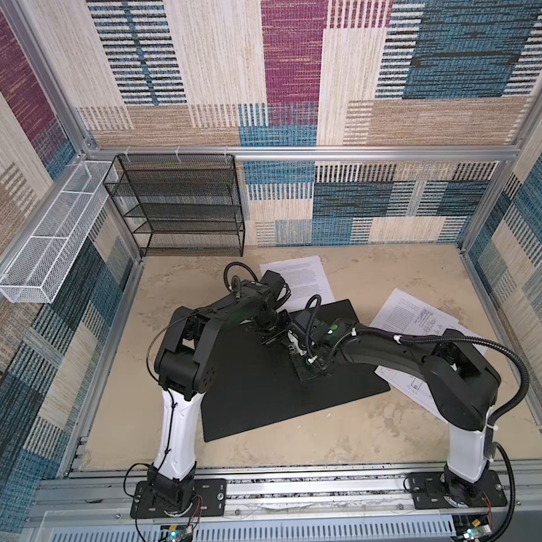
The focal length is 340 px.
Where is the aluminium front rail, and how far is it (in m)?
(538, 494), 0.752 m
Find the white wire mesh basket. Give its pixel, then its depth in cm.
(40, 271), 72.0 cm
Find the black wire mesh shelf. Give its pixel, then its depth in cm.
(172, 205), 112.6 cm
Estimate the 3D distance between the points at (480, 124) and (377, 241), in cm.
47.7
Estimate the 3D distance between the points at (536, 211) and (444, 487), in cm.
73.4
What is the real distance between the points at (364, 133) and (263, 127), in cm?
27.8
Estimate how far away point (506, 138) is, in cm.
96.2
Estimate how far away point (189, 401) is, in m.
0.58
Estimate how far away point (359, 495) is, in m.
0.76
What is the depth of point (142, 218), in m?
1.15
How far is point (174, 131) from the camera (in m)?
0.93
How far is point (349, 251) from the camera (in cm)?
121.6
